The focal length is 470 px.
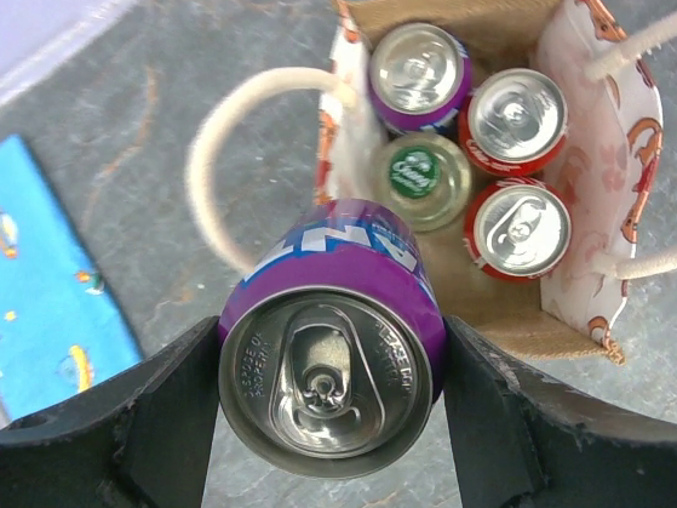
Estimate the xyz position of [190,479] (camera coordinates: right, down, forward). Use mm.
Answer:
(-33, 51, 105)

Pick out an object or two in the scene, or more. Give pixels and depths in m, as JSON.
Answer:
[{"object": "green-topped can", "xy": [413, 175], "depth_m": 0.242}, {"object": "tan bag", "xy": [514, 21], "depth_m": 0.278}, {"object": "purple can", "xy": [330, 350], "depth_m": 0.114}]

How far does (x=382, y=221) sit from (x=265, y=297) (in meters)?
0.061

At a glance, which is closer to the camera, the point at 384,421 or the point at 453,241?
the point at 384,421

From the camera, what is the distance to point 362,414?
116 mm

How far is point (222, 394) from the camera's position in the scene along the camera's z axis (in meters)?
0.119

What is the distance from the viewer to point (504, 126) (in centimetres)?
27.5

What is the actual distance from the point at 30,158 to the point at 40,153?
1.1 centimetres

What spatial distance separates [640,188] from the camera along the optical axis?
9.39 inches

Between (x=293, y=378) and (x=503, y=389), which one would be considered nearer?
(x=503, y=389)

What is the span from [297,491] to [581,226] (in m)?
0.342

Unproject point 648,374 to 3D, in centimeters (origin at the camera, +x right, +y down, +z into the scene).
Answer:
(24.6, 9.5, 36.9)

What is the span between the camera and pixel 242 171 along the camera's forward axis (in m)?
0.436

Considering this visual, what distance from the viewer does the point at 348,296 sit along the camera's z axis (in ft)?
0.371

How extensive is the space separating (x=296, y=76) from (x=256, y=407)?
0.151 m

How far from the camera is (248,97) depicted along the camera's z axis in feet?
0.632

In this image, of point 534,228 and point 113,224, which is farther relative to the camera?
point 113,224

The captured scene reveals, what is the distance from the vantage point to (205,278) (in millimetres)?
450
